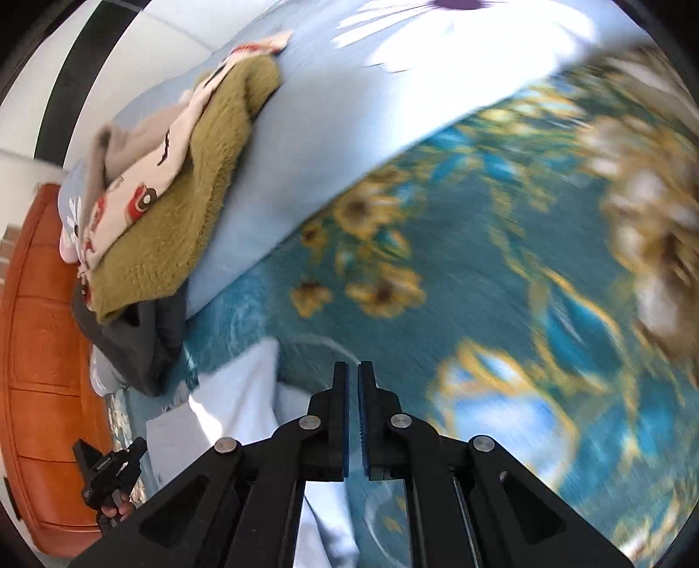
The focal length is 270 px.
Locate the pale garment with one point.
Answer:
[235,393]

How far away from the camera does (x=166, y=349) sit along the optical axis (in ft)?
0.91

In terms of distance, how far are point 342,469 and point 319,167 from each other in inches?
6.64

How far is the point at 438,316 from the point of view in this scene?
5.31 inches

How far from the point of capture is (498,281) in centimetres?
11.9

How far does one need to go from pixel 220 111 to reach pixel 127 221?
5.73 inches

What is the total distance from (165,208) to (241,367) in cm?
16.8

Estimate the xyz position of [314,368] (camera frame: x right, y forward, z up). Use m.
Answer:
(-0.023, 0.174, -0.045)

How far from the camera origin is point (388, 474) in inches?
2.55

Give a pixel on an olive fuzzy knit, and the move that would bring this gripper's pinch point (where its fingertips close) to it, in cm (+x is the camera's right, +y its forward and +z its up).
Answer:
(182, 210), offset (-14.4, 6.2, 11.4)

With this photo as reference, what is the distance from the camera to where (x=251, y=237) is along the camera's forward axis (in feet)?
0.66

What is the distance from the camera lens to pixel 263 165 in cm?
17.0

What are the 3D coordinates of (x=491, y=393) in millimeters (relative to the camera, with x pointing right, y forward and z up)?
(69, 113, -45)

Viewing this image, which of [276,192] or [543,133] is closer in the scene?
[543,133]

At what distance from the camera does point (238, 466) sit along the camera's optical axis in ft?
0.19

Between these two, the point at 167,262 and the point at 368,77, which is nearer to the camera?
the point at 368,77

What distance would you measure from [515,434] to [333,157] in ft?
0.63

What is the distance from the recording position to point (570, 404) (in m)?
0.09

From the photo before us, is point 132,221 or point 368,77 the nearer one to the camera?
point 368,77
